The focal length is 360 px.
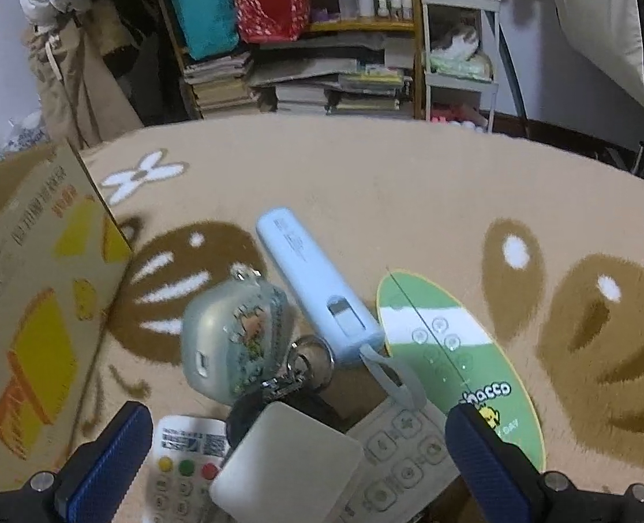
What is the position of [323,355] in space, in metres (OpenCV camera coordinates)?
(0.001, 0.049, 0.182)

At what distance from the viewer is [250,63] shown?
0.91 metres

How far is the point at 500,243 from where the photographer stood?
0.725ft

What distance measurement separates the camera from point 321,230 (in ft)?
0.79

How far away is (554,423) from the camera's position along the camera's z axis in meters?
0.14

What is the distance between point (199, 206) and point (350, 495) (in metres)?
0.23

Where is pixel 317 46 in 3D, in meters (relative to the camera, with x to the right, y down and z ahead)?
(-0.004, -0.605, 0.866)

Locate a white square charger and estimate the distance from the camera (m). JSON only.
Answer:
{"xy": [289, 475], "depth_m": 0.112}

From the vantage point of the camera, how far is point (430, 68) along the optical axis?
79.4cm

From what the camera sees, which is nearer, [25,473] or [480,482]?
[480,482]

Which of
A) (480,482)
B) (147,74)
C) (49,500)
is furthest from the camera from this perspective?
(147,74)

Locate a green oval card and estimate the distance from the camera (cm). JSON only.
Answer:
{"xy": [462, 360], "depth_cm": 16.6}

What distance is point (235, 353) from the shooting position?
14.0cm

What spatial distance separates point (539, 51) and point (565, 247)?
110.4 centimetres

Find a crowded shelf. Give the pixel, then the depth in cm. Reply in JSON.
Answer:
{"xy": [300, 54], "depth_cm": 91.9}

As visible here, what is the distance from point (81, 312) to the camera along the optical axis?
0.603 ft

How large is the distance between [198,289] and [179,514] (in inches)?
5.37

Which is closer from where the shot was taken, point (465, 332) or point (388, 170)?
point (465, 332)

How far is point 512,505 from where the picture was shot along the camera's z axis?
0.06 meters

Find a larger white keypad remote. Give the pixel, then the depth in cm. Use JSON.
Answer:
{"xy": [393, 463], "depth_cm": 12.7}

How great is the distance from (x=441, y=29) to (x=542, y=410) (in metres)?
1.01

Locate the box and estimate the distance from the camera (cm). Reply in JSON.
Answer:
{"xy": [6, 348], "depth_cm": 11.8}
